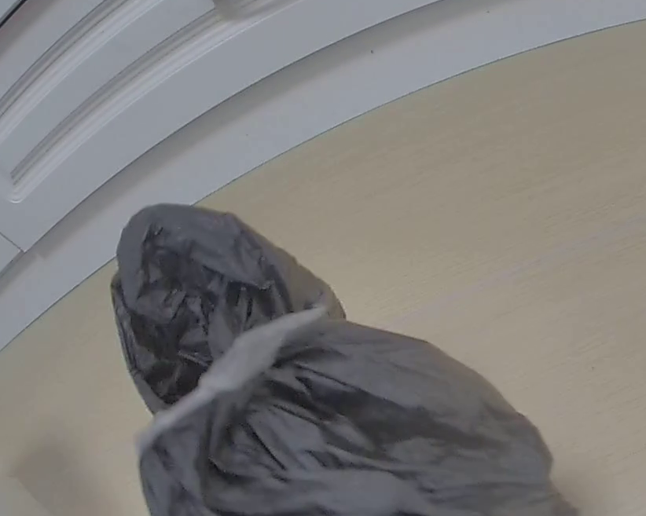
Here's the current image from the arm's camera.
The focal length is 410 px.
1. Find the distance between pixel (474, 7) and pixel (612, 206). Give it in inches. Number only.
9.5
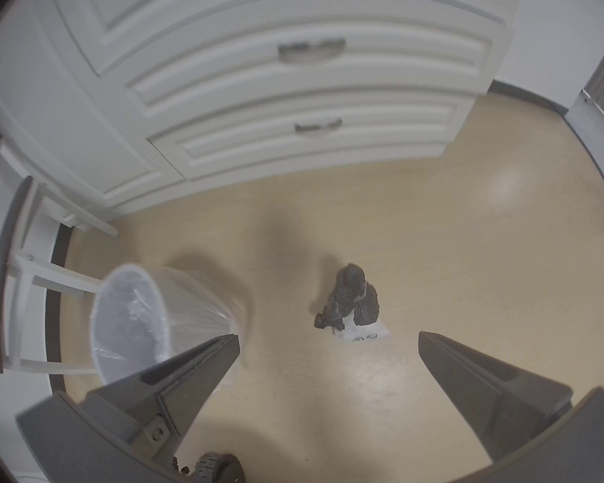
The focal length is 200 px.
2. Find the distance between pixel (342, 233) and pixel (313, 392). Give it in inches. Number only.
14.9
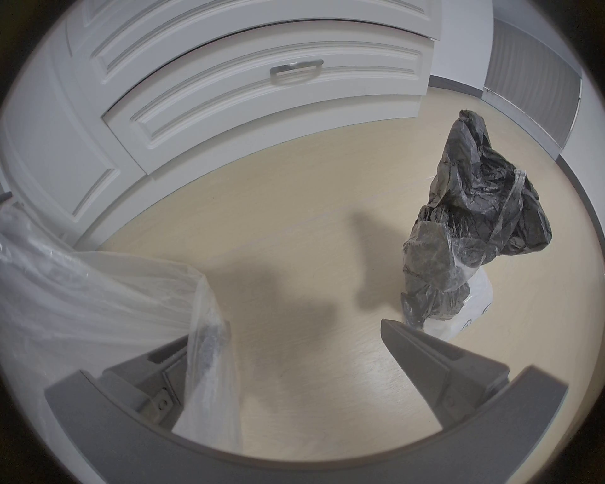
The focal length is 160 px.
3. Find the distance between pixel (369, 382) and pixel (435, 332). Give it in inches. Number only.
3.7
